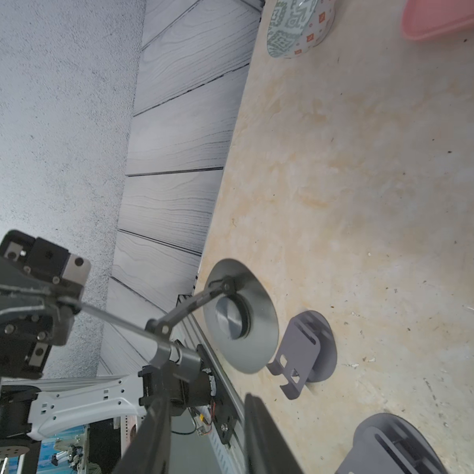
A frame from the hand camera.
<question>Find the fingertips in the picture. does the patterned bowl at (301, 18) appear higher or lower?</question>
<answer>higher</answer>
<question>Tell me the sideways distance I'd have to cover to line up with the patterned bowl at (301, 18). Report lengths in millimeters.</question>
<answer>right 122 mm</answer>
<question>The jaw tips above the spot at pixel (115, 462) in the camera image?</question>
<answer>yes</answer>
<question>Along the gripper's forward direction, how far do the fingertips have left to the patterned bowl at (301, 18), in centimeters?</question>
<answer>38.9 cm</answer>
